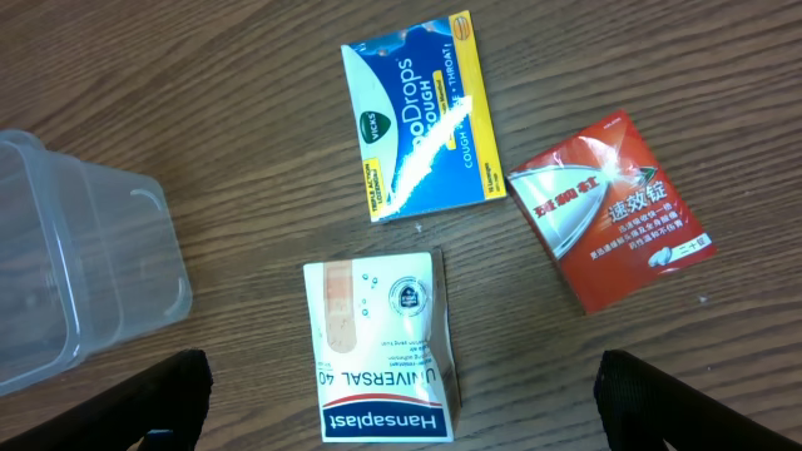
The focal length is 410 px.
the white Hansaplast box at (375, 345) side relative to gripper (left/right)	left
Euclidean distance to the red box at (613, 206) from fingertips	0.17 m
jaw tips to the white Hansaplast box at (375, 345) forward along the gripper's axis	0.11 m
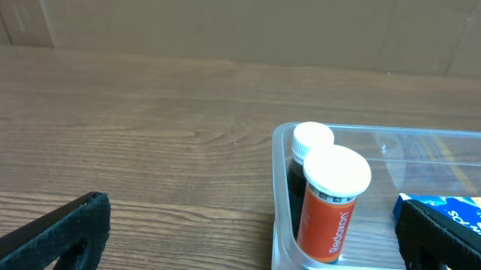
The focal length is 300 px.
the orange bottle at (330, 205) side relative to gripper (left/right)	right
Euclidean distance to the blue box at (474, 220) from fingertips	0.26 m
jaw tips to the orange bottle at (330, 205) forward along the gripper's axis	0.04 m
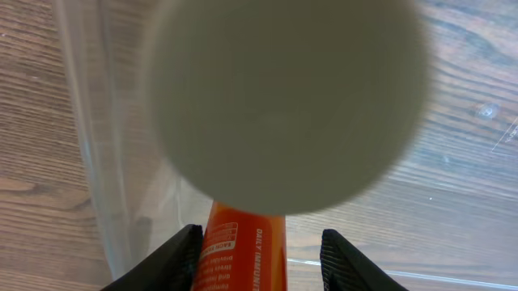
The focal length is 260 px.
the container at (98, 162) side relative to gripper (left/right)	left
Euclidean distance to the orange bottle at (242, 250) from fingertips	0.02 m
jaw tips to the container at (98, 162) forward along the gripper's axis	0.08 m
